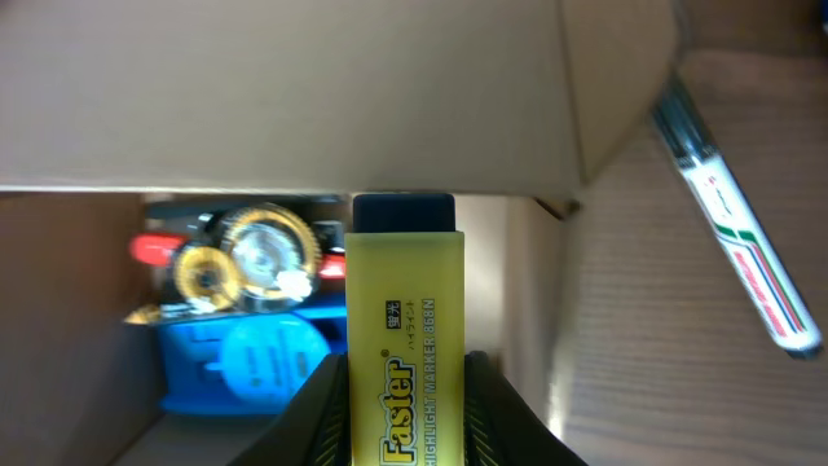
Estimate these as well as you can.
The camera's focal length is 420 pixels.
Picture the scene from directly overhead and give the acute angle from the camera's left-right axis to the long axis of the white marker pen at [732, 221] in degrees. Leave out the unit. 58
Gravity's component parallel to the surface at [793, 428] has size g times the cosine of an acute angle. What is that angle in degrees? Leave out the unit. 90
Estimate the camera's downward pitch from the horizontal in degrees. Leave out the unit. 77
